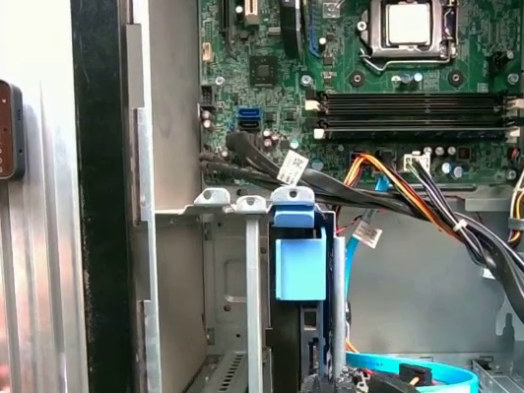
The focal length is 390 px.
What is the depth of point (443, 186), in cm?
30.7
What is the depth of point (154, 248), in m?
0.15
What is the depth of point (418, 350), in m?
0.33
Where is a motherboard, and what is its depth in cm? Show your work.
Position in the image: (404, 82)
Edges: (201, 93), (521, 93)
Span in the image = 521 - 201 = 320 px
True span ≈ 24.0 cm
Depth = focal length · true span / span in the image = 390 · 24.0 / 320 = 29.2 cm
